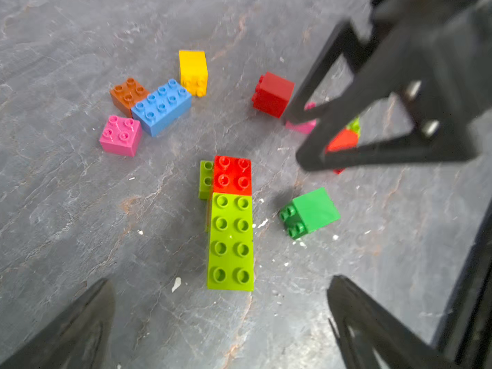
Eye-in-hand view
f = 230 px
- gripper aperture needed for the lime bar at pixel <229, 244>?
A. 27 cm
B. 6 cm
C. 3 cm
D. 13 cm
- C. 3 cm
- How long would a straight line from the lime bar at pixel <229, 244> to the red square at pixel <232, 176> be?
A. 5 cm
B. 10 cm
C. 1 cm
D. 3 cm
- A. 5 cm
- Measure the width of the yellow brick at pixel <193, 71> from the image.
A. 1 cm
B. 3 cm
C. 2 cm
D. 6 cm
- B. 3 cm
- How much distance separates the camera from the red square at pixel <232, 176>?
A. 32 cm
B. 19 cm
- B. 19 cm
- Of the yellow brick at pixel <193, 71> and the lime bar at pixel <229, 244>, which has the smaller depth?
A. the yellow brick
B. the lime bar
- B. the lime bar
